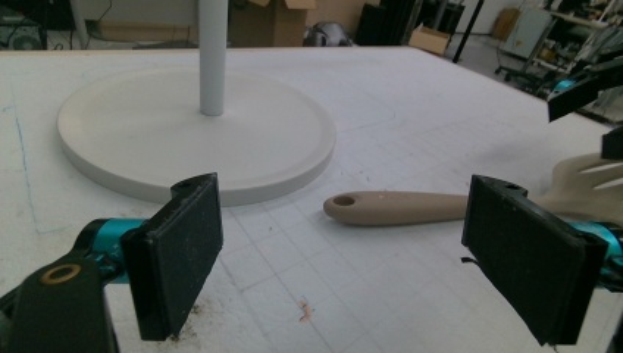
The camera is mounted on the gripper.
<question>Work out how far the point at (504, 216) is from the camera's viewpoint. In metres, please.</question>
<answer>0.081 metres</answer>
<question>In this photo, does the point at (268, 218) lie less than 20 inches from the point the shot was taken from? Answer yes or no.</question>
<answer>Yes</answer>
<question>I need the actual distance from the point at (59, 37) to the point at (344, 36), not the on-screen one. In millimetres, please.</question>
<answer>1810 millimetres</answer>
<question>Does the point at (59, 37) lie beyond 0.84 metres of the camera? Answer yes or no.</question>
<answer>Yes</answer>
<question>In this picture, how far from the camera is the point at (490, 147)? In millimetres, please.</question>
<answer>338 millimetres</answer>
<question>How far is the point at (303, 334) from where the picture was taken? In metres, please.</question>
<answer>0.141 metres</answer>
